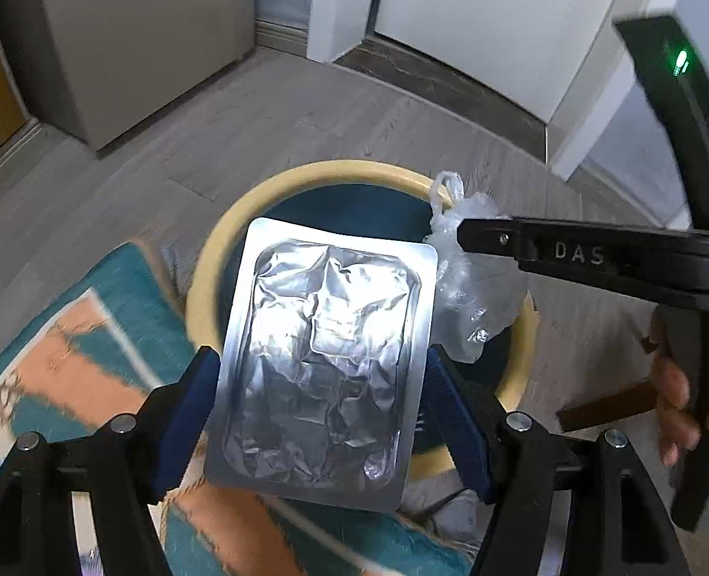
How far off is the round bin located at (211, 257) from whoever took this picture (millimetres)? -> 236 millimetres.
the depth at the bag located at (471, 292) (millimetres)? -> 173 millimetres.
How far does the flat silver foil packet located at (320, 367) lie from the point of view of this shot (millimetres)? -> 107 millimetres.
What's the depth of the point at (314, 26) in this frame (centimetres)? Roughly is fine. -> 79 centimetres.
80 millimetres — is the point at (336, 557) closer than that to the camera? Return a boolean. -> False
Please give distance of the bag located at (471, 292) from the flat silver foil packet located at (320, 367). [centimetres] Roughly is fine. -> 10 centimetres.
